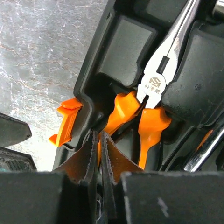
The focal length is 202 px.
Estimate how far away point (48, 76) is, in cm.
20.5
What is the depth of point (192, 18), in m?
0.106
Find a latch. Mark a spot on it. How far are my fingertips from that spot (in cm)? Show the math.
Where the fingertips would meet: at (100, 136), depth ≈ 14.9 cm
Latch: at (68, 123), depth ≈ 14.4 cm
Forward = object depth − fingertip depth = 14.4 − 14.9 = -0.5 cm
Right of the fingertips ≈ -2.2 cm
Down from the fingertips ≈ -0.9 cm
Total distance = √(forward² + right² + down²) = √((-0.5)² + (-2.2)² + (-0.9)²) = 2.4 cm
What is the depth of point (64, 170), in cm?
7.9
